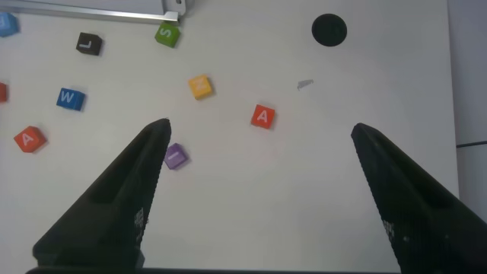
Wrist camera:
In the camera image, the block at 29,139 is absent from which side of the green tile at 168,33: left or right?
Answer: right
If the green tile at 168,33 tows the block at 29,139 behind it, which way is the pair heading in the image, right or left?
Answer: right
